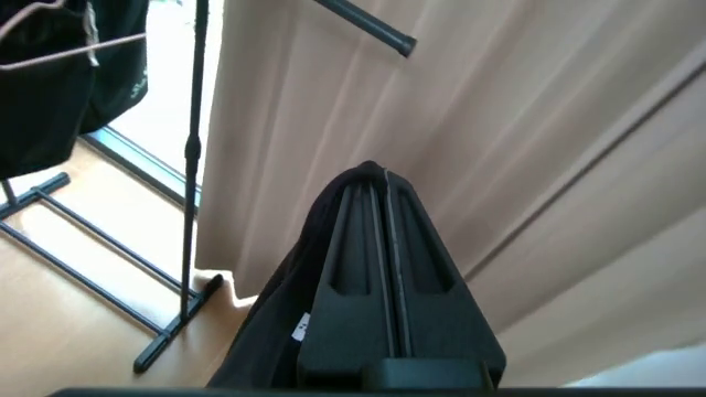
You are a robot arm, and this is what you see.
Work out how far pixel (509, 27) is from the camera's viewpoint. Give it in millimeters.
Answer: ~568 mm
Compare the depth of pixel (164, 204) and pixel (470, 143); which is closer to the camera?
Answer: pixel (470, 143)
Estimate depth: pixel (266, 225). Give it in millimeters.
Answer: ~1051 mm
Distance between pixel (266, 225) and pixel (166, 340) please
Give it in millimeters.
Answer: ~542 mm
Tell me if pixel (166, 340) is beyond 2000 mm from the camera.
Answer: no
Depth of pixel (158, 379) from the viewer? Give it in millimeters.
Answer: ~1099 mm
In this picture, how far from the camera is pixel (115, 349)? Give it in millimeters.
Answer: ~1114 mm
